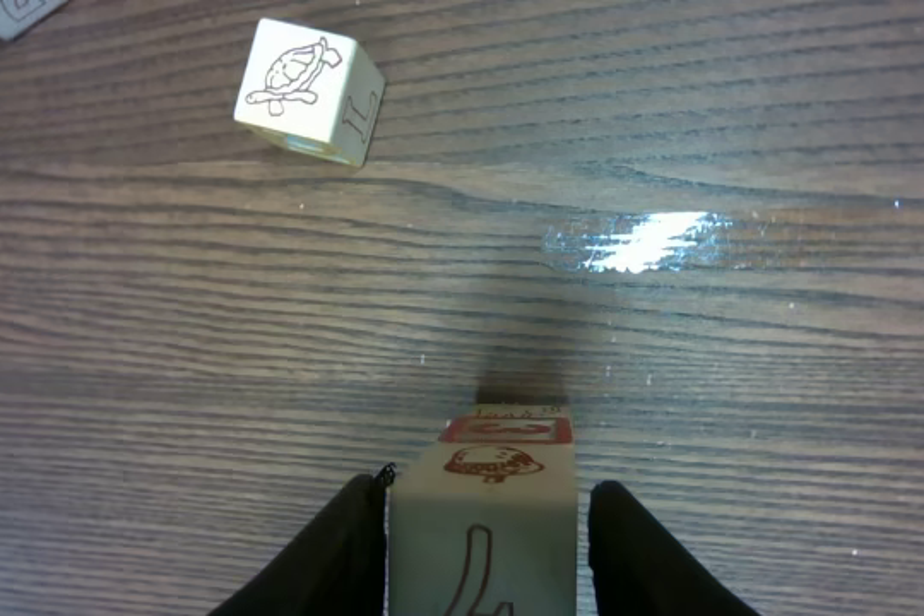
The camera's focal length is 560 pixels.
**Question:** how far is the cube at (313,82) in front of gripper along the direction its pointing
Use centimeters.
**Answer:** 9.5cm

**Question:** To get my fingers lined up with the cube at (313,82), which way and how far do I move sideways, in centimeters?
**Answer:** left 5.3cm

**Question:** In the gripper frame, how far must I translate up or down so I'm aligned with the cube at (313,82), in centimeters?
**Answer:** up 6.4cm

